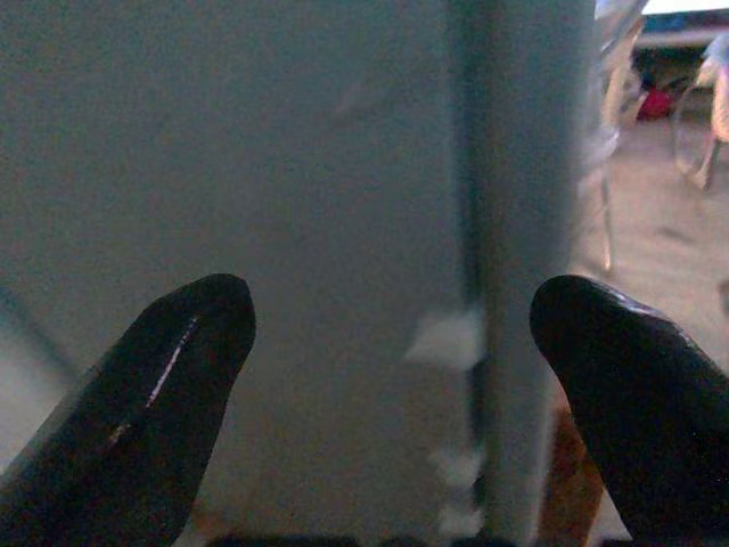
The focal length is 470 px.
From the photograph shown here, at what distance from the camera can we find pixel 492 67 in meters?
0.149

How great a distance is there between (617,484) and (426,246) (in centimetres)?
13.3

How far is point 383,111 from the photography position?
0.163 meters

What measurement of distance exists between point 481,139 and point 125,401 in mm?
145

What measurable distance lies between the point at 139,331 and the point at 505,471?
0.965 feet

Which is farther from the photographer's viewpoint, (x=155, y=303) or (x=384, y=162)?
(x=384, y=162)

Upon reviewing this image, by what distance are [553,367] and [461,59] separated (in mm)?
104

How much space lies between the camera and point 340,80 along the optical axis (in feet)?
0.534

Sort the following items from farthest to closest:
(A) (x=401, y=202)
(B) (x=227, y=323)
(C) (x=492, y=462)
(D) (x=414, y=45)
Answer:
1. (C) (x=492, y=462)
2. (A) (x=401, y=202)
3. (D) (x=414, y=45)
4. (B) (x=227, y=323)

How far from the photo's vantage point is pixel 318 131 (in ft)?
0.589

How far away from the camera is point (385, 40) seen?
0.148 metres

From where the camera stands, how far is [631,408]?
6.9 cm

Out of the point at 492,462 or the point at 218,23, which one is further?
the point at 492,462

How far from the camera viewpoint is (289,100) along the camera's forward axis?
17.7 centimetres

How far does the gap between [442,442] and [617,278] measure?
42.05 inches

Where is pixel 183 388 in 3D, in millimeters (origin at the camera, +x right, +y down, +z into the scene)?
(-27, 17, 69)

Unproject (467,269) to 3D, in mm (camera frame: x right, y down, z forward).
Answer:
(43, -2, 203)

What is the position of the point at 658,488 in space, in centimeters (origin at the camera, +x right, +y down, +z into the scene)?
(3.9, 2.9, 6.3)

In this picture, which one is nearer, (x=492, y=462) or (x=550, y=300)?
(x=550, y=300)

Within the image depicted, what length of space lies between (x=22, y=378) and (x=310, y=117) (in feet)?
1.660

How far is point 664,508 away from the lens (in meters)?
0.062

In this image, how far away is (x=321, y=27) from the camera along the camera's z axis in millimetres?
153

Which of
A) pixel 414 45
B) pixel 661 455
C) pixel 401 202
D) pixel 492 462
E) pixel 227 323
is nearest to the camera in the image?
pixel 661 455
